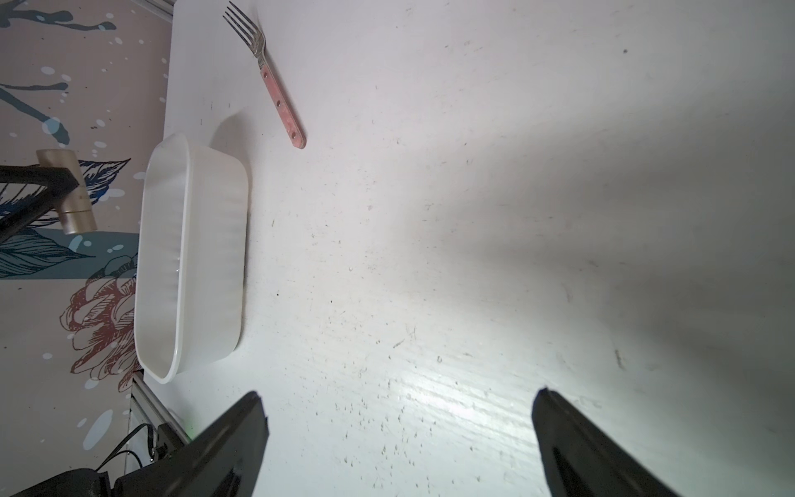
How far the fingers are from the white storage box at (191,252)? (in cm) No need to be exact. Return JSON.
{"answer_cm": 27}
